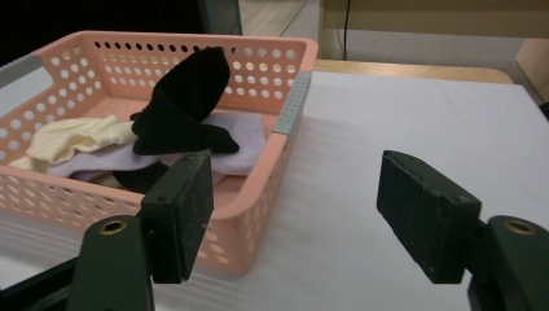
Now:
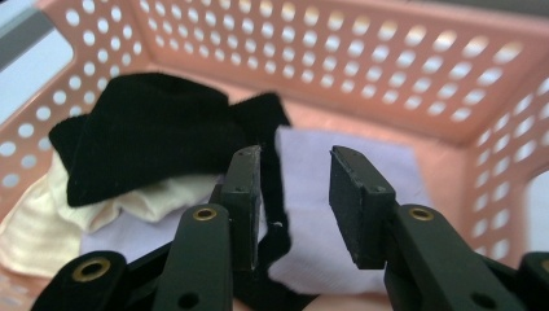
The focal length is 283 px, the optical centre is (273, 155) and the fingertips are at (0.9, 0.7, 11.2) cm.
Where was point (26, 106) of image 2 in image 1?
[17, 109]
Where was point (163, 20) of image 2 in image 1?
[115, 65]
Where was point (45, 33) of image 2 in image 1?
[36, 68]
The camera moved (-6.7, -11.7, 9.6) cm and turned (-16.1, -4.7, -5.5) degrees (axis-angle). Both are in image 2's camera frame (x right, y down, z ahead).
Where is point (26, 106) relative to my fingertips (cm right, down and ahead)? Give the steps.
Same point in image 1: (17, 109)
Lens distortion: small
Corrected for the turn = (17, 109) rotated by (16.1, 4.7, 5.5) degrees = (43, 3)
Shift in y = 3 - 106 = -103 px
Pixels from centre = 3 - 155 = -152 px
Depth = (focal length * move down - pixels from centre * move ahead) / shift = (283 * (-11.7) - (-152) * 9.6) / (-103) = (-3311.1 - (-1459.2)) / (-103) = -1851.9 / (-103) = 18.0 cm
Right of the camera: about -15.9 cm
Down from the camera: about -3.1 cm
Offset = (right, down, depth) - fingertips = (-15.9, -3.1, 18.0) - (0.9, 0.7, 11.2) = (-16.8, -3.8, 6.8) cm
Between the fingers? no
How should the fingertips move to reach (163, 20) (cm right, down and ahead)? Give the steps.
Same point in image 1: (115, 65)
Lens distortion: small
Corrected for the turn = (115, 65) rotated by (16.1, 4.7, 5.5) degrees = (138, -44)
Shift in y = -44 - 20 = -64 px
Pixels from centre = -44 - 155 = -199 px
Depth = (focal length * move down - pixels from centre * move ahead) / shift = (283 * (-11.7) - (-199) * 9.6) / (-64) = (-3311.1 - (-1910.4)) / (-64) = -1400.7 / (-64) = 21.9 cm
Right of the camera: about -8.6 cm
Down from the camera: about -10.6 cm
Offset = (right, down, depth) - fingertips = (-8.6, -10.6, 21.9) - (0.9, 0.7, 11.2) = (-9.5, -11.3, 10.7) cm
Between the fingers? no
